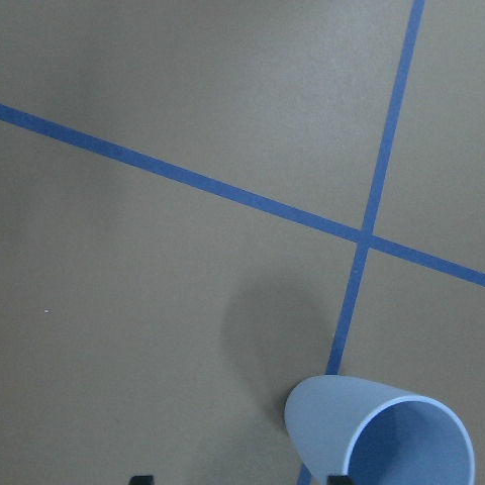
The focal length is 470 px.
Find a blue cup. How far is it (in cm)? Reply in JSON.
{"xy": [391, 452], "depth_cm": 30.7}
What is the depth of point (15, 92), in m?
0.306
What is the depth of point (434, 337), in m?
0.371
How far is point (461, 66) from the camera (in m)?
0.386
